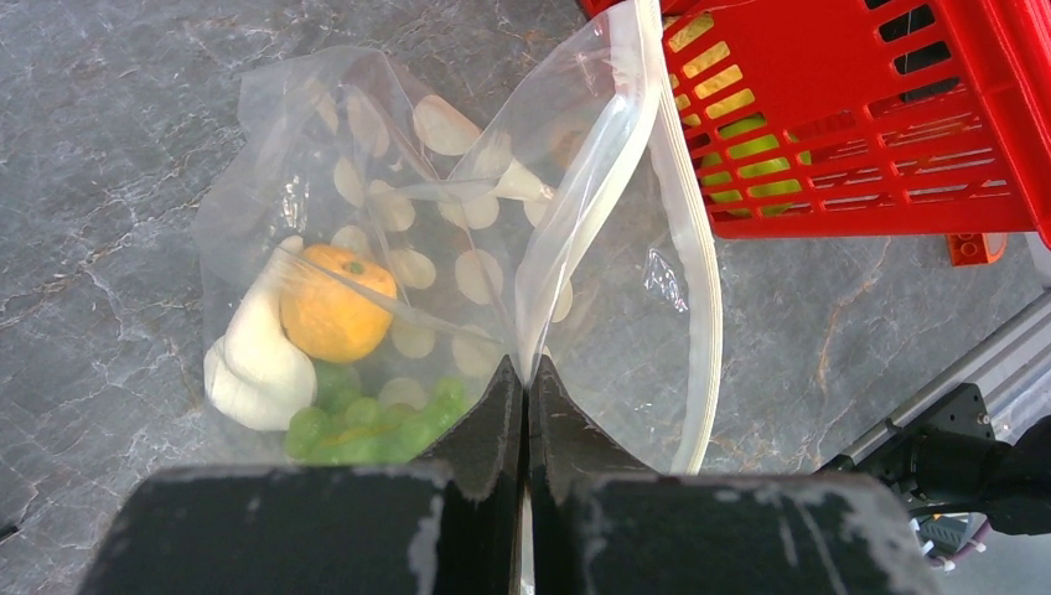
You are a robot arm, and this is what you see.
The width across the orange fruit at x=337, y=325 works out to 57 mm.
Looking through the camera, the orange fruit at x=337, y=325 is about 281 mm away.
